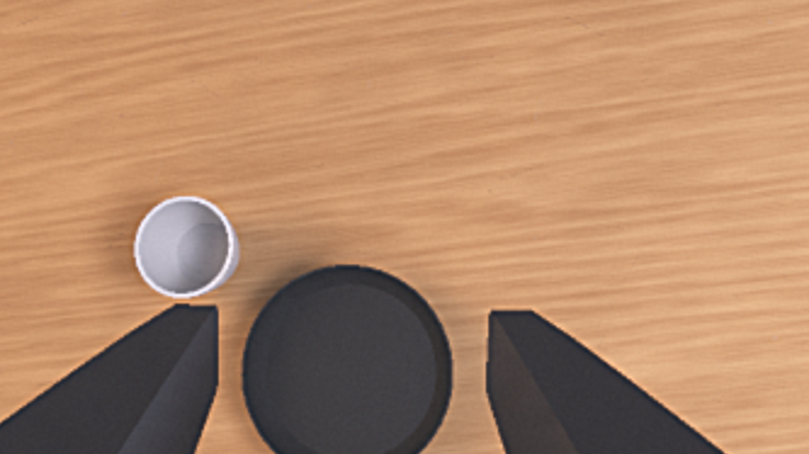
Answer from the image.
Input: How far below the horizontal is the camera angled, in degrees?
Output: 81
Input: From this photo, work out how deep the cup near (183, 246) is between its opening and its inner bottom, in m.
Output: 0.03
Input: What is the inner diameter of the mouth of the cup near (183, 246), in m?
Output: 0.05
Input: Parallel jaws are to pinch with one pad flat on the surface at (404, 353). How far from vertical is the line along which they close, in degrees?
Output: 0
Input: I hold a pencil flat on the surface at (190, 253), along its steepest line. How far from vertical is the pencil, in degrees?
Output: 88
